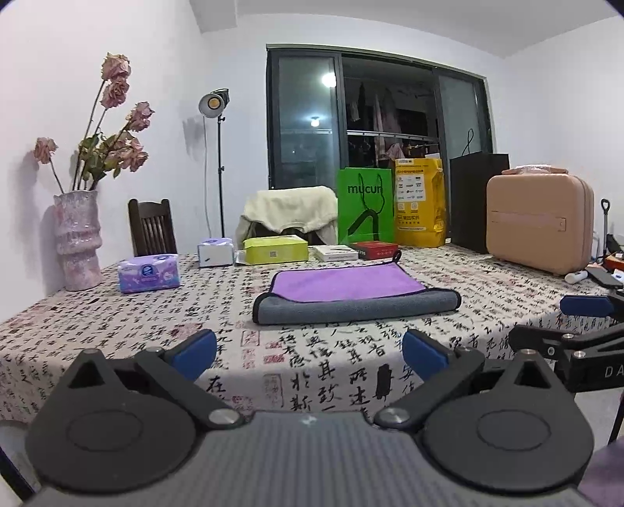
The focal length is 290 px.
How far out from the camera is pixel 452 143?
2.50 metres

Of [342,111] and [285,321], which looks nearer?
[285,321]

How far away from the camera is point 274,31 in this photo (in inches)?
78.24

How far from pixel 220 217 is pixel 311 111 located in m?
1.22

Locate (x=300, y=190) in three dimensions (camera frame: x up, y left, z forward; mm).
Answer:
(430, 62, 1770)

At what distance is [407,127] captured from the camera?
3.56 metres

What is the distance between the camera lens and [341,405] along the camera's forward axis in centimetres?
28.9

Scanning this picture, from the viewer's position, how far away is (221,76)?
1994 millimetres

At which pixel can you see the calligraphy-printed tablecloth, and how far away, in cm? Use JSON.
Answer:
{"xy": [155, 312], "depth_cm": 42.8}

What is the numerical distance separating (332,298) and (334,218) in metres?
1.33

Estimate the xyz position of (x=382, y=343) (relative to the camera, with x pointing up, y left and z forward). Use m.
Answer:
(-0.096, -0.083, 0.319)

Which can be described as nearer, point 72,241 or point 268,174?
point 72,241

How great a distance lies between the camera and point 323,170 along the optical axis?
245.1 cm

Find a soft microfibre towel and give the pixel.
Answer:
(353, 294)

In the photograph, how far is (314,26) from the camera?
2.03m

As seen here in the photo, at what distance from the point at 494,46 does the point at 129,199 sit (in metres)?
3.96

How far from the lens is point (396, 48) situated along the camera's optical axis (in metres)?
2.17

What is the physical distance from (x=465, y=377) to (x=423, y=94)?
441.9 cm

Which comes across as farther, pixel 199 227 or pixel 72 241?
pixel 199 227
